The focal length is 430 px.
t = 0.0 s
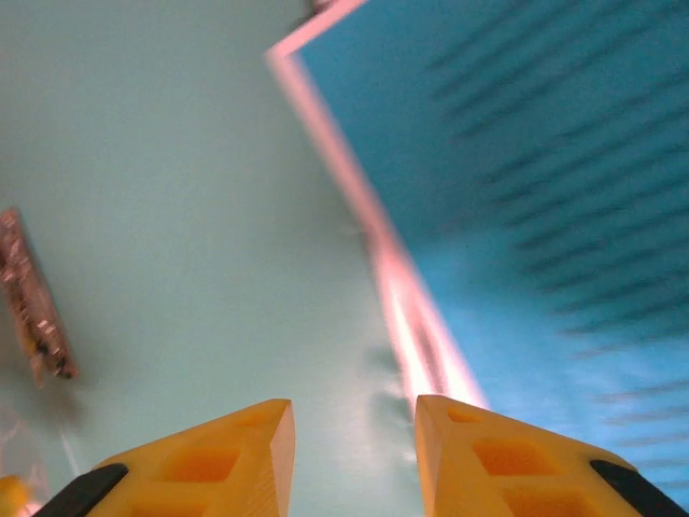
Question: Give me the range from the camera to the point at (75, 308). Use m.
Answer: 0.227m

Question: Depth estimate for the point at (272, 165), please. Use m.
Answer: 0.140m

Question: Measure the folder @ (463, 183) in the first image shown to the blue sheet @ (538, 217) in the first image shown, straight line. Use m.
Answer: 0.020m

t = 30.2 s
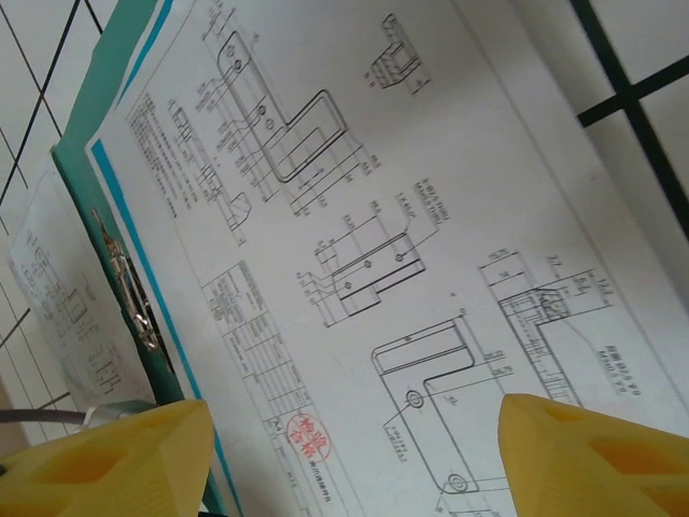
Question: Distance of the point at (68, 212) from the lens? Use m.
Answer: 0.326m

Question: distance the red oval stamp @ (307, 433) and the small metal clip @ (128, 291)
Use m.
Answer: 0.169m

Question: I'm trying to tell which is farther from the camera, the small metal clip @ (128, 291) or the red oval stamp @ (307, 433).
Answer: the small metal clip

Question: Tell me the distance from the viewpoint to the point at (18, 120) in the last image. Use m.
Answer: 0.340m

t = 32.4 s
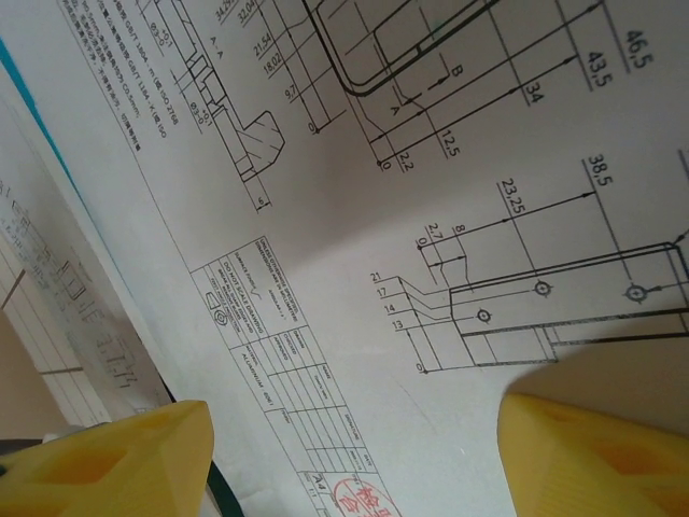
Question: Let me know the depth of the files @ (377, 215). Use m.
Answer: 0.095m

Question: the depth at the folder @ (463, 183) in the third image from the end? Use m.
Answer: 0.112m

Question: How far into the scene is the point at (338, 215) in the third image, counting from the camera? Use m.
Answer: 0.102m

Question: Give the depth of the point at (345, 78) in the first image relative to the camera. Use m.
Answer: 0.120m

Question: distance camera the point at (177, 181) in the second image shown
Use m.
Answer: 0.232m

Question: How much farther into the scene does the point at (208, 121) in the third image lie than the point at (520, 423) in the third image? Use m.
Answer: 0.038m

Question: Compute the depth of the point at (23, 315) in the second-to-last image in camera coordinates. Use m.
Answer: 0.477m

